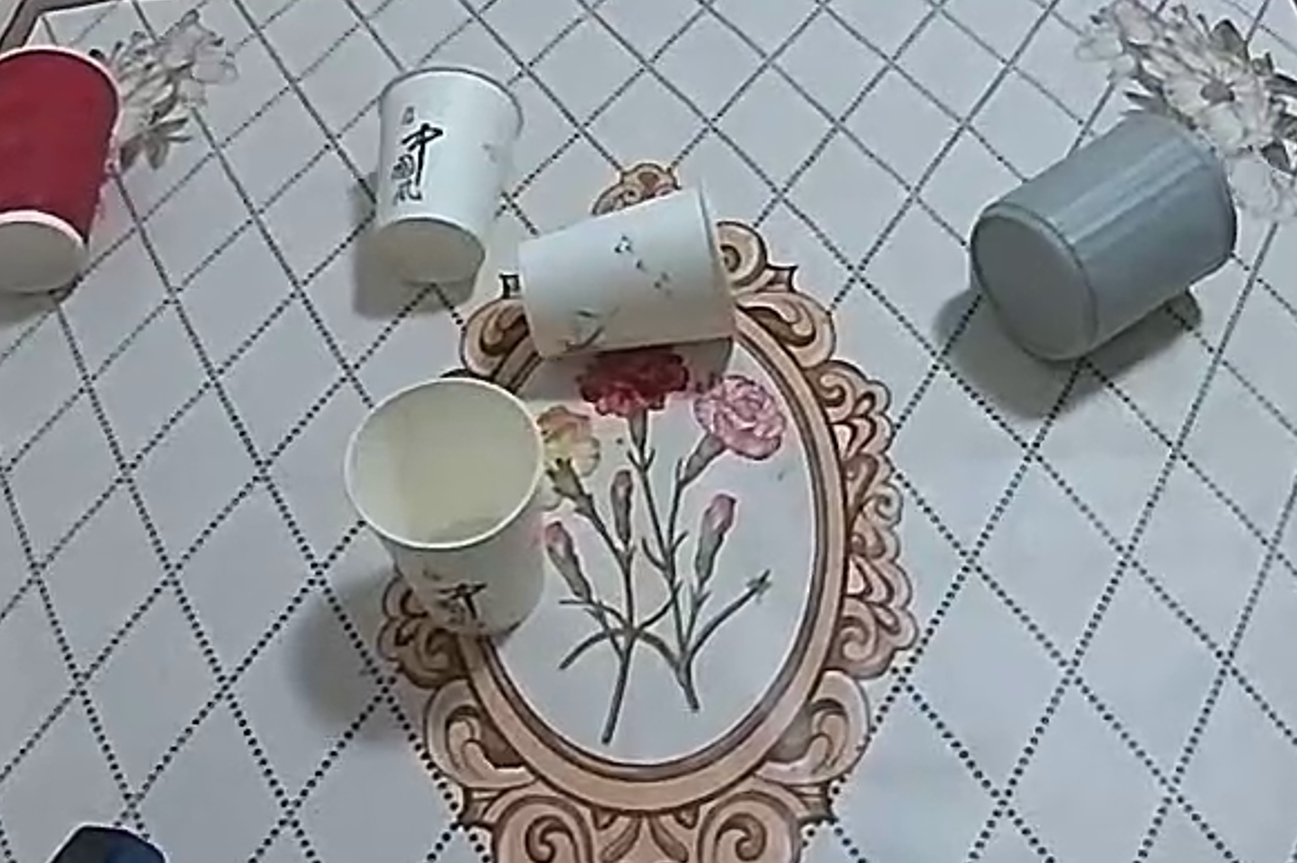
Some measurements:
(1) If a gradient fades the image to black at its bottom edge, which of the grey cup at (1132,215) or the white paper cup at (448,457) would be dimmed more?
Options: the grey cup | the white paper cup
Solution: the white paper cup
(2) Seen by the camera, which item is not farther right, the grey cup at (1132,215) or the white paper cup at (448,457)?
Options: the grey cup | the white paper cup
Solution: the white paper cup
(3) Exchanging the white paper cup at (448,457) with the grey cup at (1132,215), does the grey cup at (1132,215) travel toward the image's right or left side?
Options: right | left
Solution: left
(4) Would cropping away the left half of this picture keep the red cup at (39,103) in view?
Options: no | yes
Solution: no
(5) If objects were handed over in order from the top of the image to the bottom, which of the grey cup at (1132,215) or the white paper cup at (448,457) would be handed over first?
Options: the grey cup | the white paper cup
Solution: the grey cup
